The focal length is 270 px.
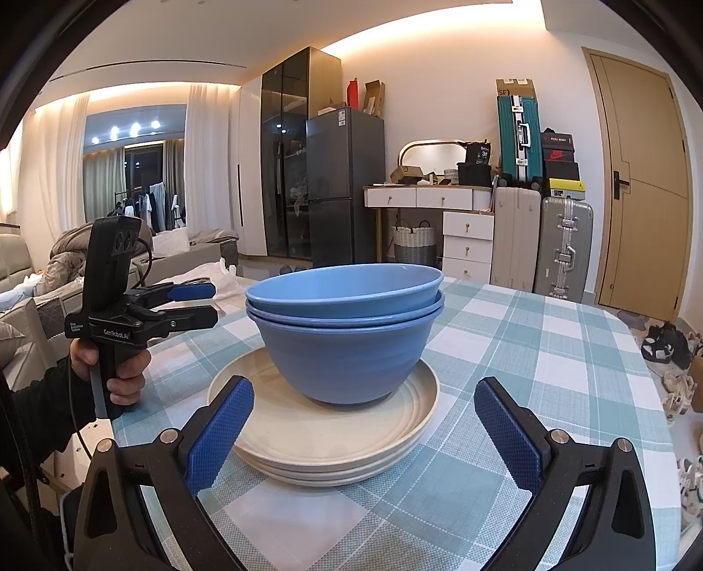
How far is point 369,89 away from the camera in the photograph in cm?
238.2

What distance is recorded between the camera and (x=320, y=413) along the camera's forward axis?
26.0cm

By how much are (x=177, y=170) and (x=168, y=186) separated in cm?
34.0

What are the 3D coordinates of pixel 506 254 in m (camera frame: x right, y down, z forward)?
(1.082, -0.379, 1.834)

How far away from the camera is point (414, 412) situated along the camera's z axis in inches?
9.58

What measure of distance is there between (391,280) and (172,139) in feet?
18.978

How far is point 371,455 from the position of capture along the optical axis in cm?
15.5

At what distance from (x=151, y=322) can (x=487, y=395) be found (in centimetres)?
29.6

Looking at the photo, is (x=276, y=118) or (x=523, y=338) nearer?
(x=523, y=338)

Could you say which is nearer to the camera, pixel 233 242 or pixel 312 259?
pixel 233 242

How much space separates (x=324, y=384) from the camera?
220 millimetres

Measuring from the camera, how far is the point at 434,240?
7.535 ft

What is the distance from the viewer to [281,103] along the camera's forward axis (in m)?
2.712

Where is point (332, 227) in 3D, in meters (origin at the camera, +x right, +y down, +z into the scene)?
(-0.332, -0.785, 2.683)

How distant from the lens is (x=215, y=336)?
436 millimetres

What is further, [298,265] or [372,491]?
[298,265]

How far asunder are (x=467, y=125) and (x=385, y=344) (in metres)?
2.735

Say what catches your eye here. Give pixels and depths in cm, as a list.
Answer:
- table [549,352]: 35.6 cm
